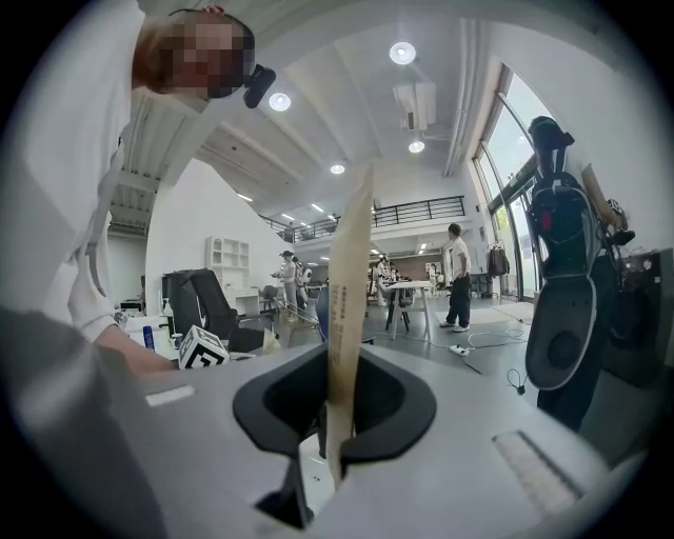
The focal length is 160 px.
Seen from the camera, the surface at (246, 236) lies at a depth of 3.72 m.
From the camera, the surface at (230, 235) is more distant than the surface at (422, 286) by 1.41 m.
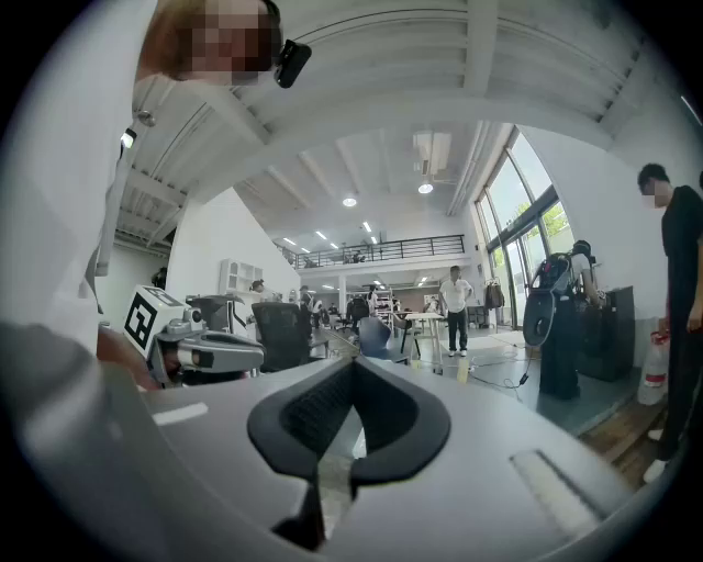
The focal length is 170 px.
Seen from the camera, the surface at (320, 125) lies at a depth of 1.09 m.
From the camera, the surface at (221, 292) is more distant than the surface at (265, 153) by 1.52 m.
